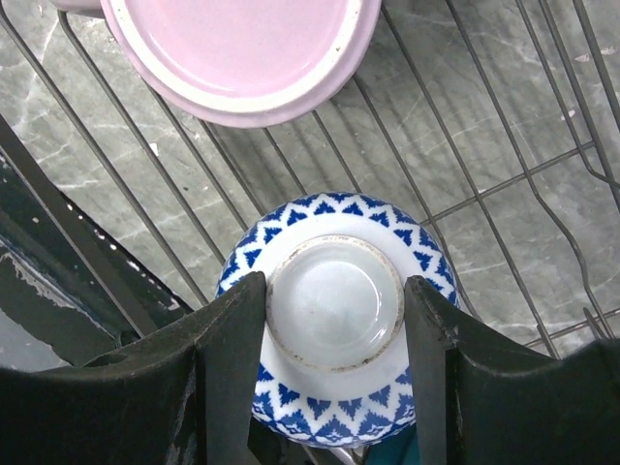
So how far away from us is the surface at (441,241) in this picture (cm)? Round it. Don't use digits.
Answer: Twenty-seven centimetres.
I'd like the distance from the camera to the upside-down blue-white patterned bowl at (333,407). [cm] Round it. Don't use digits.
Answer: Fifteen centimetres.
Find which of the dish rack at (517,184) and the lilac mug at (236,48) lies farther from the camera.
Answer: The dish rack.
